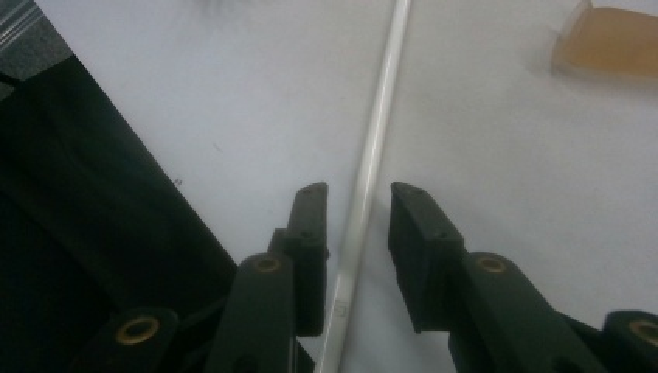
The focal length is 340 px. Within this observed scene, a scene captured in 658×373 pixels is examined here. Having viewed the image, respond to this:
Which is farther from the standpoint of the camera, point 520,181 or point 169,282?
point 169,282

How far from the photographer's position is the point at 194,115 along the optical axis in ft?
0.449

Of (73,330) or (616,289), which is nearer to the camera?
(616,289)

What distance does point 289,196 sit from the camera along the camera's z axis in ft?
0.413

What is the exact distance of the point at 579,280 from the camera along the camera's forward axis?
11.0 centimetres

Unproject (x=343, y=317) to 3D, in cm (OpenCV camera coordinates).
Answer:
(0.5, 4.5, 11.6)

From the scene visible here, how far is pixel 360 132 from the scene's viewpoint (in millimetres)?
128

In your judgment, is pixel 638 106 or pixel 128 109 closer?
pixel 638 106

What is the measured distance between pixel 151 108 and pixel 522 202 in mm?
148

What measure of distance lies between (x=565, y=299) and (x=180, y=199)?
0.141 metres

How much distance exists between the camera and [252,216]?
126 millimetres

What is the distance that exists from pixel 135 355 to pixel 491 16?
153mm

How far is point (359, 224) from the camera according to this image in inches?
4.77

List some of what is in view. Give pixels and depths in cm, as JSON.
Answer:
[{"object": "white stick", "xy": [380, 132], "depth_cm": 12.7}, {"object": "translucent orange spoon", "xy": [613, 47], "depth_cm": 11.0}]

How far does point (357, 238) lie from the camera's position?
0.395 ft

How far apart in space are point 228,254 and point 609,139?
14.2 centimetres

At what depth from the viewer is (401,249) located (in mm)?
87

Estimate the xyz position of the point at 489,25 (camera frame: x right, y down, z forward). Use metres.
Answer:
(0.063, -0.063, 0.130)
